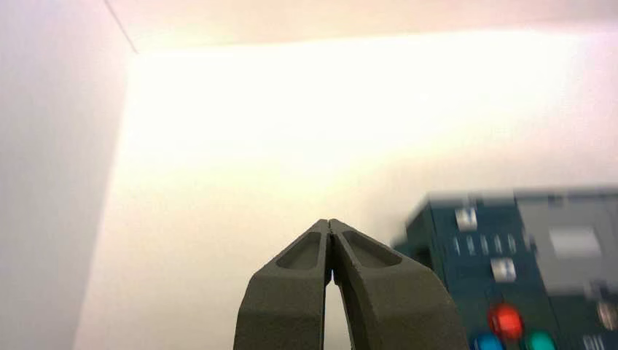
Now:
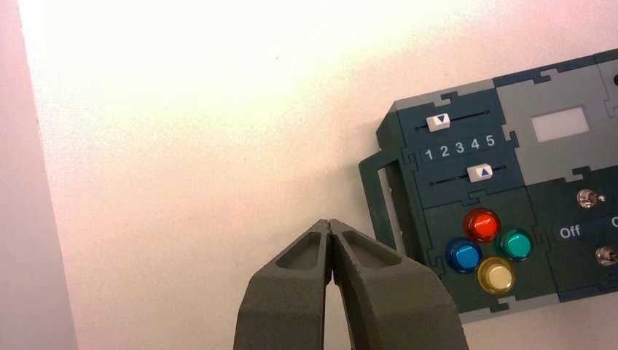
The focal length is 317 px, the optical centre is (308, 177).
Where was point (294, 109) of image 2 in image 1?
[333, 193]
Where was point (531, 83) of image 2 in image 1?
[547, 203]
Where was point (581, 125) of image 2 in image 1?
[594, 244]
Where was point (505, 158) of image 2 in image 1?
[527, 265]
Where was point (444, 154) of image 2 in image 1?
[471, 253]
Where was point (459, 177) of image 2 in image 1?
[484, 275]
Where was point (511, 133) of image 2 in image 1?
[532, 245]
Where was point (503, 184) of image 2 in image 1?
[526, 287]
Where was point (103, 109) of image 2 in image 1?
[168, 163]
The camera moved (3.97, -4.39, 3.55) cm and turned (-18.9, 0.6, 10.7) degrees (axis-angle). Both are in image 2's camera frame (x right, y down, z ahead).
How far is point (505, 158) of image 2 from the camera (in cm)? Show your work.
Same point in image 1: (527, 265)
Lens distortion: small
With the camera's turn undone = (527, 265) rotated by (18.9, -0.6, -10.7) degrees = (522, 118)
Shift in y = 118 - 158 = -40 px
Pixels from centre = 118 - 177 = -59 px
Depth = (focal length * move down - pixels from centre * move ahead) / shift = (317 * (-4.39) - (-59) * 3.55) / (-40) = (-1391.63 - (-209.45)) / (-40) = -1182.18 / (-40) = 29.6 cm
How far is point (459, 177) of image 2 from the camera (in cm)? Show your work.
Same point in image 1: (484, 275)
Lens distortion: small
With the camera's turn undone = (484, 275) rotated by (18.9, -0.6, -10.7) degrees = (480, 135)
Shift in y = 135 - 177 = -42 px
Pixels from centre = 135 - 177 = -42 px
Depth = (focal length * move down - pixels from centre * move ahead) / shift = (317 * (-4.39) - (-42) * 3.55) / (-42) = (-1391.63 - (-149.1)) / (-42) = -1242.53 / (-42) = 29.6 cm
